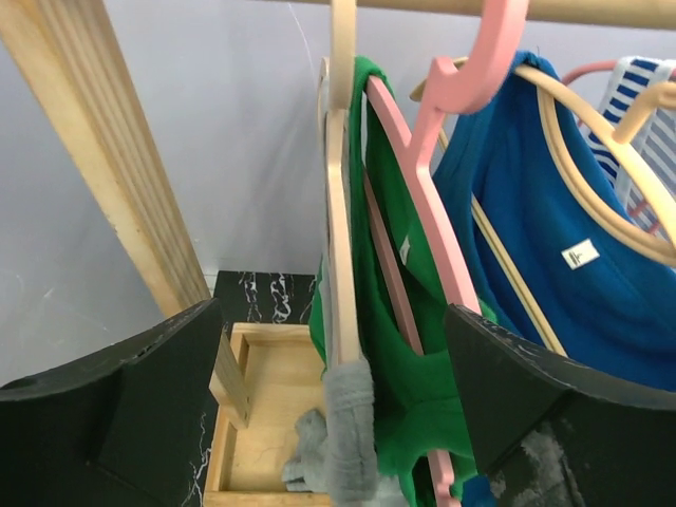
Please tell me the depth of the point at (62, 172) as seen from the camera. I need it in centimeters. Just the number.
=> 38.1
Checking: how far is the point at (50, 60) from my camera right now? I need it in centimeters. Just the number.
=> 14.6
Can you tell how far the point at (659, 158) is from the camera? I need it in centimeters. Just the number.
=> 27.9
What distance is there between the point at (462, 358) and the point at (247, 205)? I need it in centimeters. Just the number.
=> 50.4
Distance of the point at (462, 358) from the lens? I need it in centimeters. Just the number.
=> 12.6
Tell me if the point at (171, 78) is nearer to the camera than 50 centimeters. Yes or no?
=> yes
